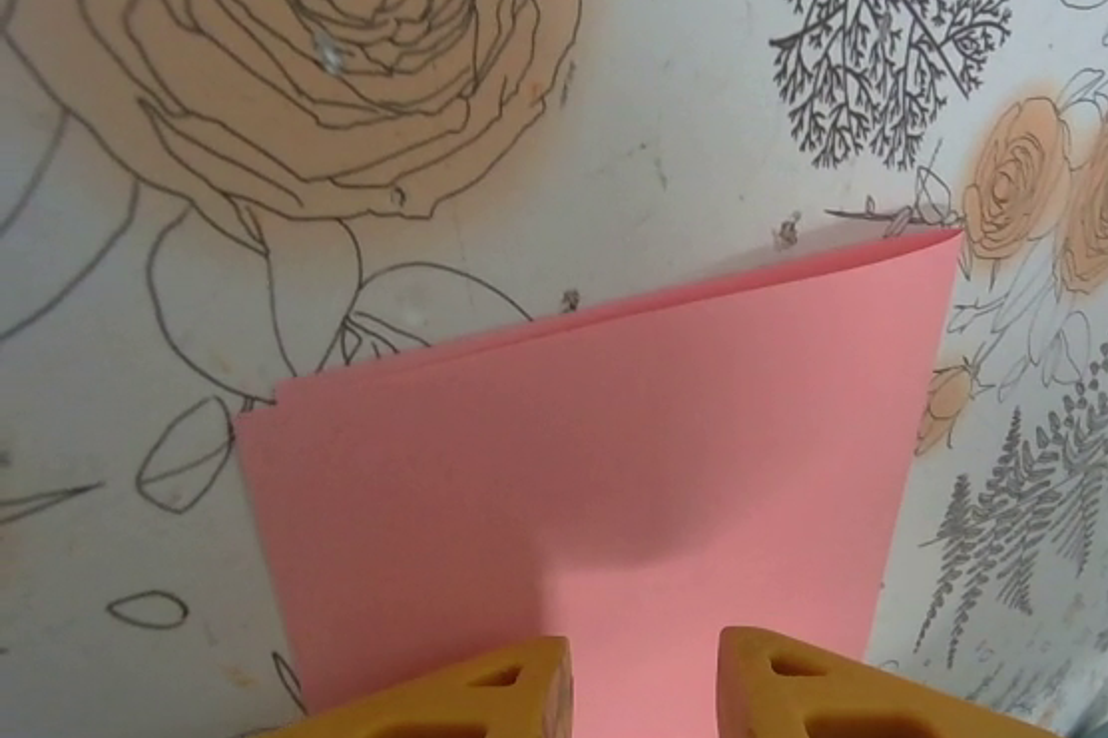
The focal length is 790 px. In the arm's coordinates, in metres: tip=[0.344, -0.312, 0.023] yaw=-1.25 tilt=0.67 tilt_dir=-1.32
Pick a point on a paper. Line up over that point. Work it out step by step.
Paper: pixel (630, 477)
Going straight down, the gripper lands at: (597, 622)
Error right in the image ~ 0.006 m
Error up in the image ~ 0.020 m
Image right, in the arm's axes = (cos(yaw), sin(yaw)) = (cos(-1.25), sin(-1.25)) = (0.315, -0.949)
Image up, in the arm's axes = (-sin(yaw), cos(yaw)) = (0.949, 0.315)
Move = error right * image right + error up * image up = 0.006 * (0.315, -0.949) + 0.020 * (0.949, 0.315) = (0.021, 0.001) m
Target = tip + move = (0.344, -0.312) + (0.021, 0.001) = (0.365, -0.311) m
Distance to move = sqrt(0.021**2 + 0.001**2) = 0.021 m
Lined up to begin with (within 0.02 m)? 0.021 >= 0.02, so no
